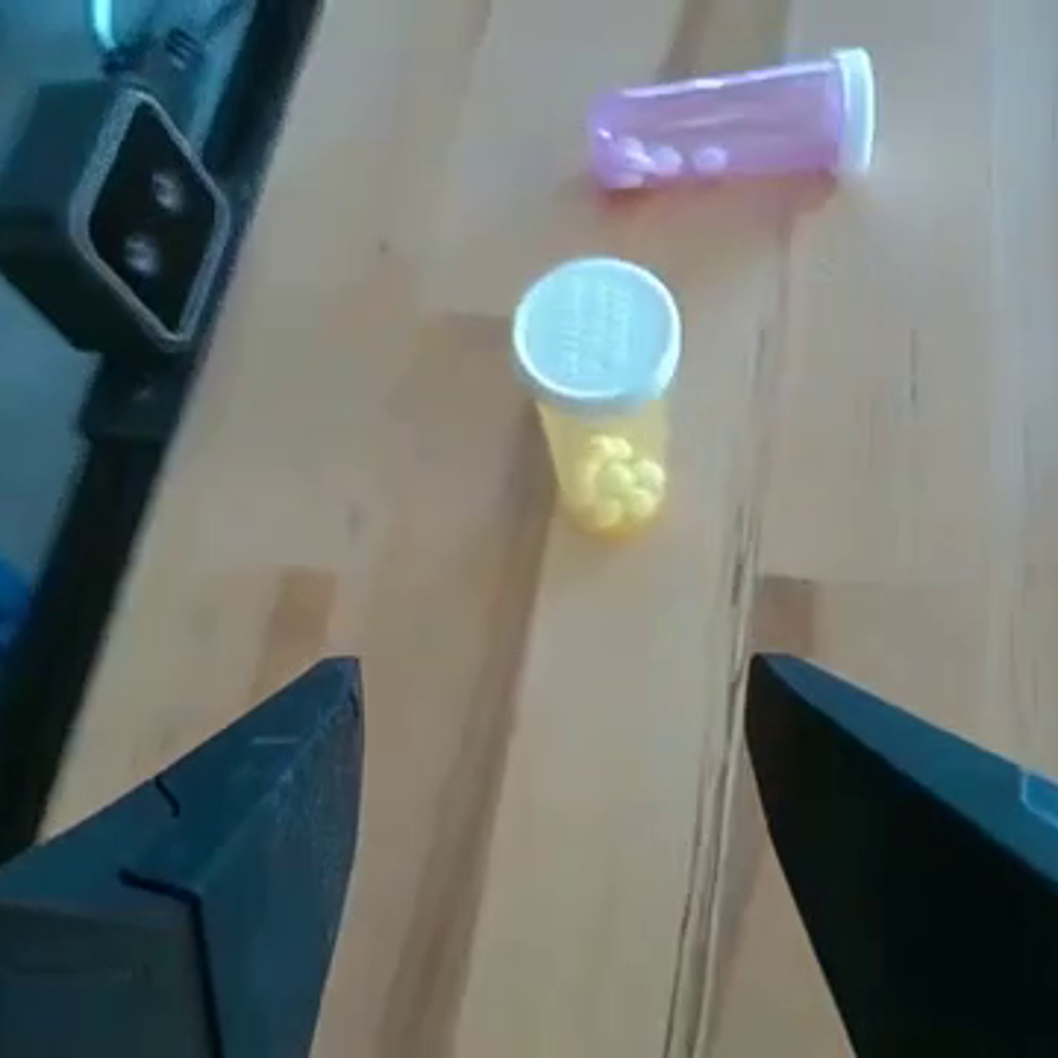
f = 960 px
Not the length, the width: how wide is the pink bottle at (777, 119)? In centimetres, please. approximately 2.3 centimetres
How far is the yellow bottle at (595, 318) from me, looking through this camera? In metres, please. approximately 0.151 metres
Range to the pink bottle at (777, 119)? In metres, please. approximately 0.219 metres
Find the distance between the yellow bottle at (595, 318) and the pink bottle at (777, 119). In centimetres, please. approximately 10.4 centimetres
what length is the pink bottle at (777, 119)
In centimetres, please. approximately 6.4 centimetres
